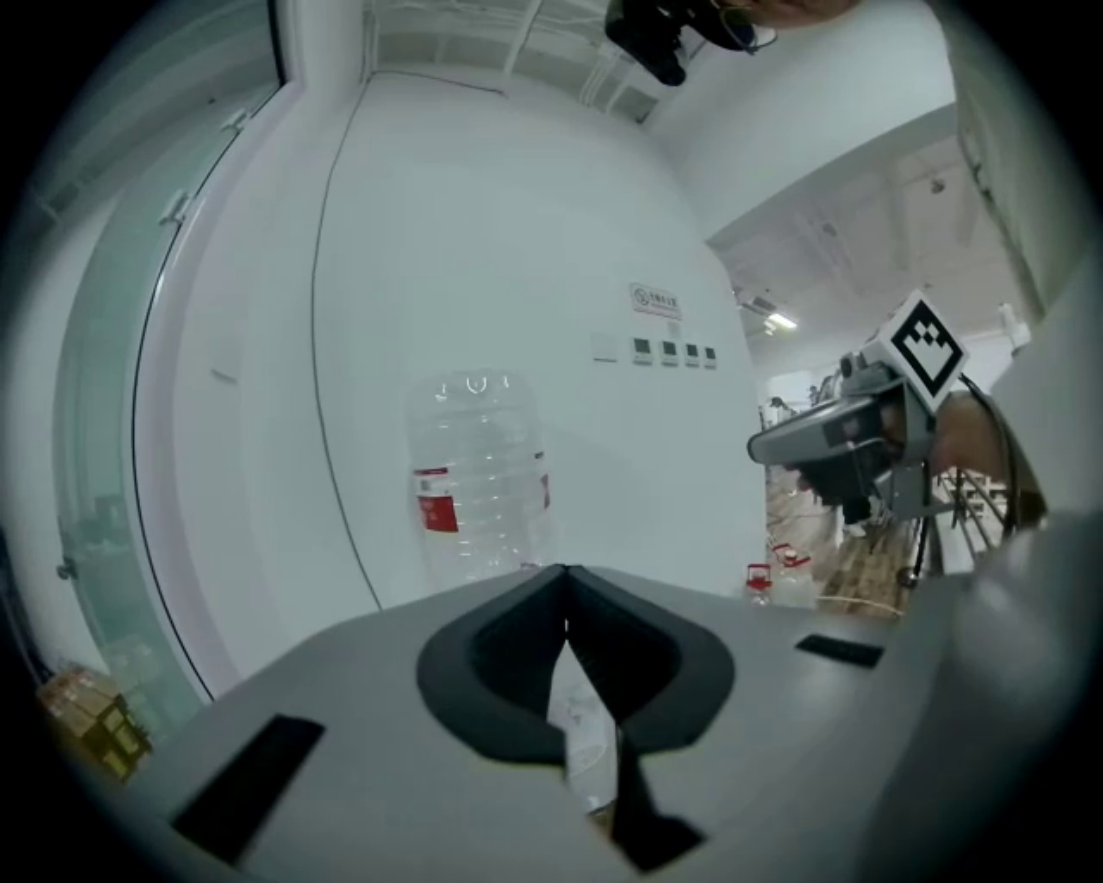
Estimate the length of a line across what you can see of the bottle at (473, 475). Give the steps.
Actual size ≈ 23.3 cm
Endpoints: (410, 487), (545, 463)
Apparent size = √((545 − 410)² + (487 − 463)²) = 137 px
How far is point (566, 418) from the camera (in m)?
0.717
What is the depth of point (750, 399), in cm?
112.0
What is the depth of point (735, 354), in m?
1.089
